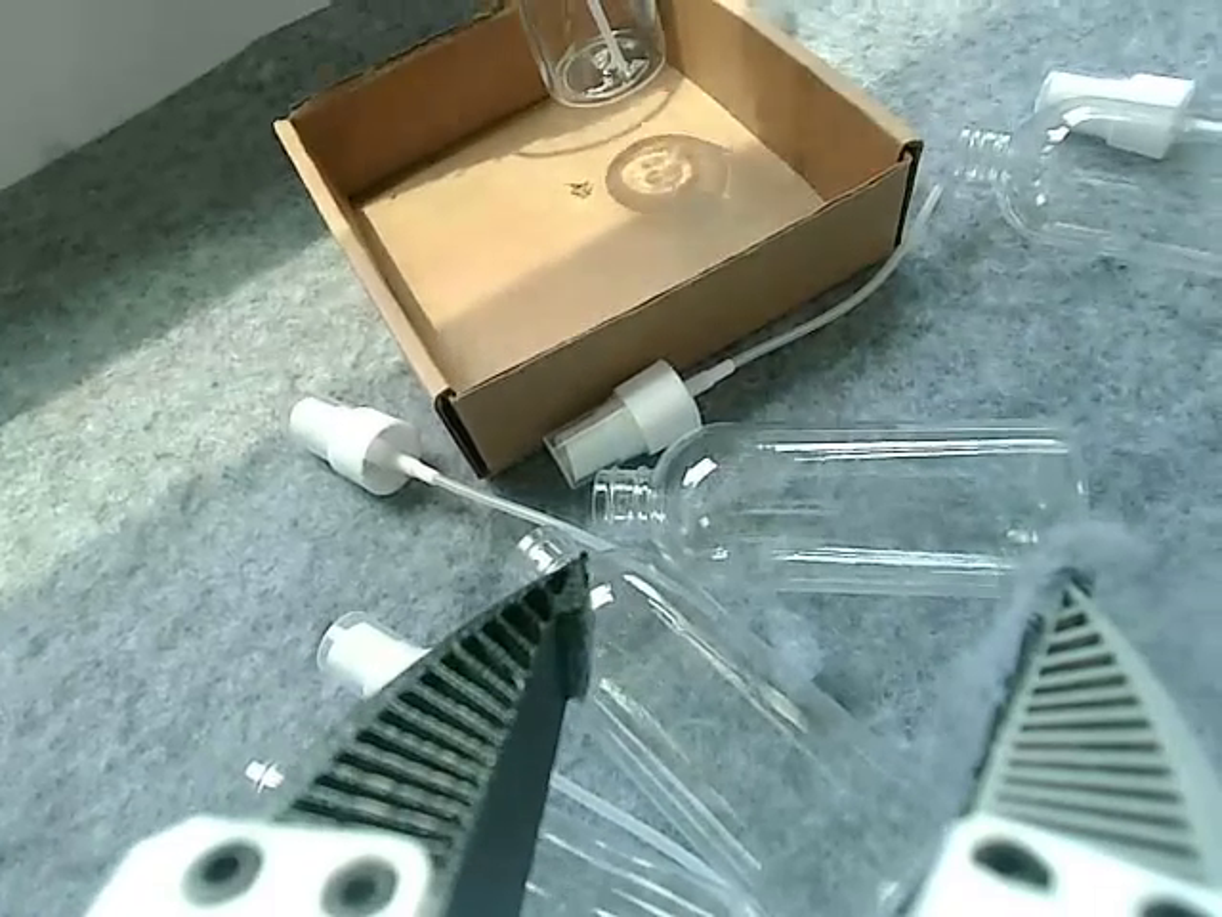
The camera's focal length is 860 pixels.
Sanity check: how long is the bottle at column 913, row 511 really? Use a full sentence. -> Based on the photo, the length of the bottle at column 913, row 511 is estimated at 126mm.
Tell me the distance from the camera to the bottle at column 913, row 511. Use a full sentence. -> Seen from the camera, the bottle at column 913, row 511 lies at a depth of 228mm.
